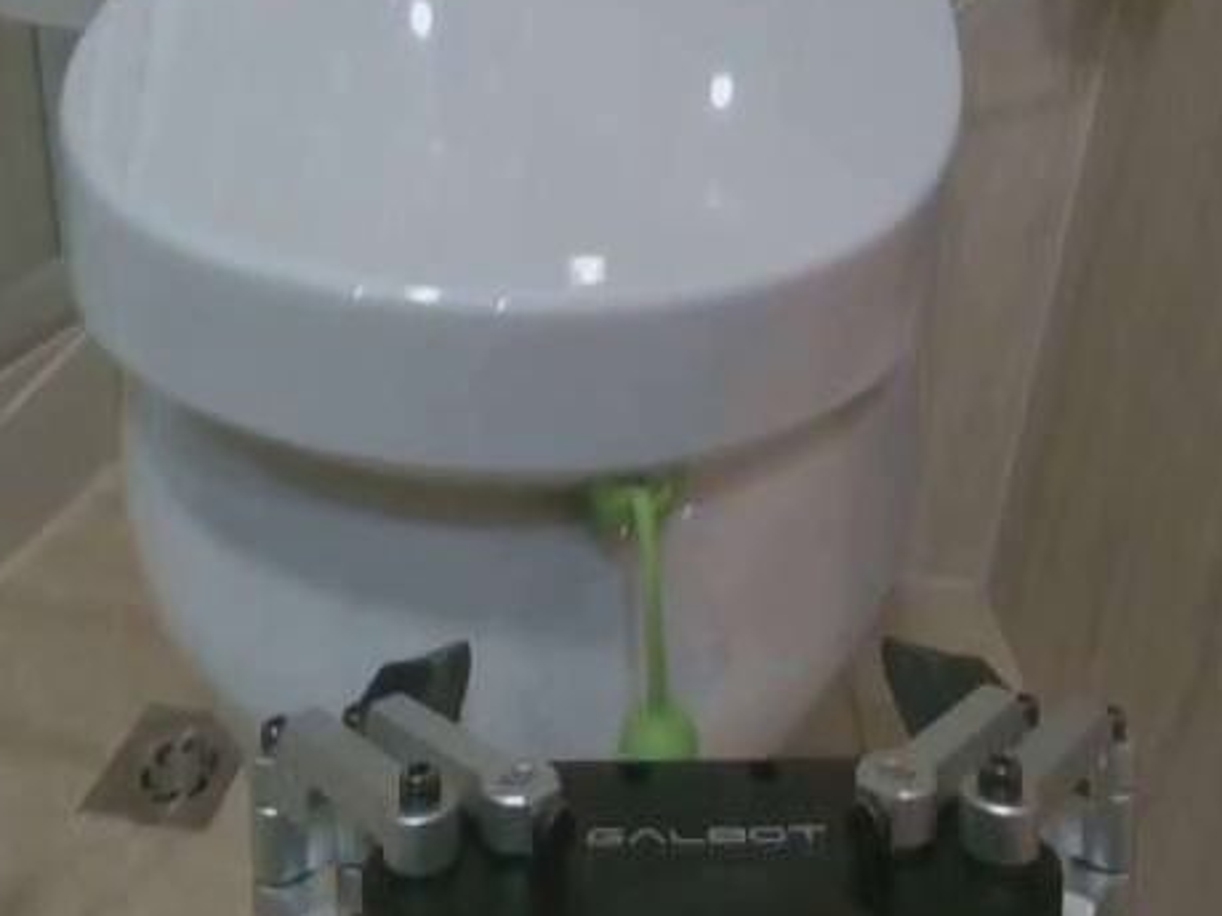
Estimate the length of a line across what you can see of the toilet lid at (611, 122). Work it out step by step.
Actual span ≈ 28.7 cm
Endpoints: (67, 82), (949, 147)
Span in pixels = √((949 - 67)² + (147 - 82)²) = 884 px
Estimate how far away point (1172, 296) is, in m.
0.708
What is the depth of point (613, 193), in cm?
23.2
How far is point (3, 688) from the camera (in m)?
0.630
